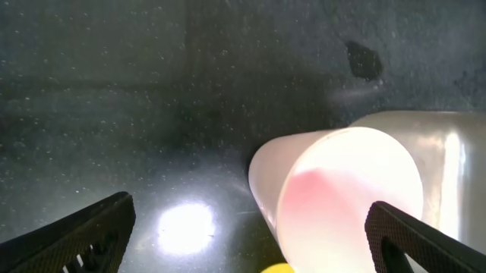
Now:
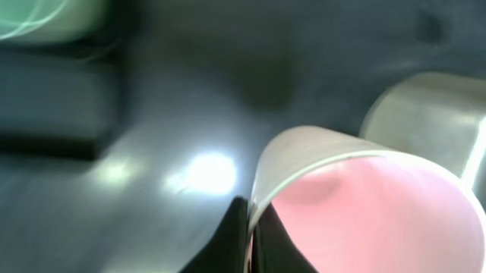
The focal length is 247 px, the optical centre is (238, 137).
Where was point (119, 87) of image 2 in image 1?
out of view
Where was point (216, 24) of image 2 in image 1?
[42, 110]
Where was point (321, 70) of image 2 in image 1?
[224, 138]
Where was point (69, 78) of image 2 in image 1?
out of view
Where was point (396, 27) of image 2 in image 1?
[309, 65]
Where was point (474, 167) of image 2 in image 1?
[452, 207]
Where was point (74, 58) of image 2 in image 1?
out of view
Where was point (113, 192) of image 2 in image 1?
out of view
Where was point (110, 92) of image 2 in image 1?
out of view
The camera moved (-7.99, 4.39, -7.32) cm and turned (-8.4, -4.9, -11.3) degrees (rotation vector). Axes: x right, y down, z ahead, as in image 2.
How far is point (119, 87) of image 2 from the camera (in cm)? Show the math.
In image 1: out of view, so can't triangulate
Estimated depth ~ 22.7 cm
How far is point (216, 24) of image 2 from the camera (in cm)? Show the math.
In image 1: (42, 110)
Lens distortion: small
With the camera's turn undone = (42, 110) rotated by (8.4, 4.9, 11.3) degrees = (80, 40)
Disparity in x = 80 - 216 = -136 px
Pixels from centre = 80 - 238 = -158 px
Depth = (focal length * move right - pixels from centre * move ahead) / disparity = (247 * (-7.99) - (-158) * (-7.32)) / (-136) = (-1973.53 - 1156.56) / (-136) = -3130.09 / (-136) = 23.0 cm
